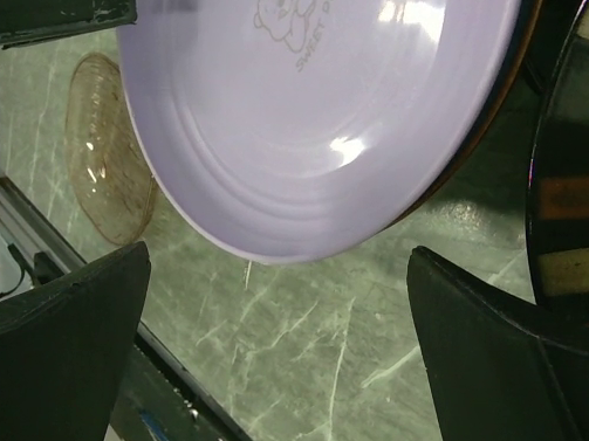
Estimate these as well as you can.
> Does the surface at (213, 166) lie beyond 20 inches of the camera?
Nope.
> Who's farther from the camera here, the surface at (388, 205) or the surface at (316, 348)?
The surface at (316, 348).
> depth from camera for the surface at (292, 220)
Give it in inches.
7.5 inches.
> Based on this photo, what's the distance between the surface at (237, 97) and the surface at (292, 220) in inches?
2.7 inches.
